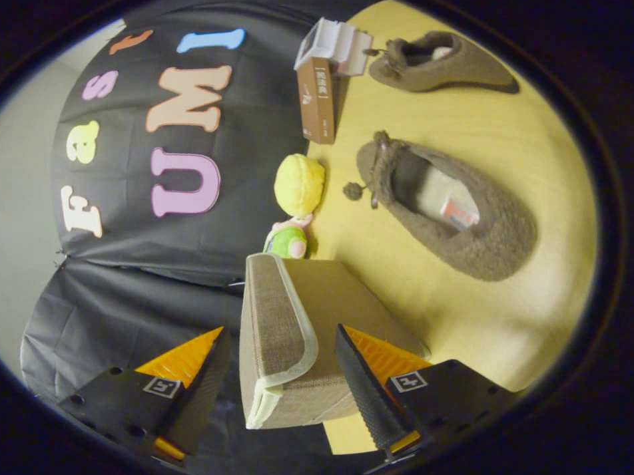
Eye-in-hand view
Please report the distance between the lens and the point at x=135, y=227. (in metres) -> It's roughly 0.797 m from the lens.
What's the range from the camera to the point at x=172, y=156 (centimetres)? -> Maybe 69.6 cm.
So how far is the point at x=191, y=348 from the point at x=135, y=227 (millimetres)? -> About 1080 mm apart.
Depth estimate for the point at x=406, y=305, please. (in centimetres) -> The point at x=406, y=305 sits about 22.5 cm away.
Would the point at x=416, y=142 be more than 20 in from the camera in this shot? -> no
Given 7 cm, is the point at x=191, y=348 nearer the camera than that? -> no
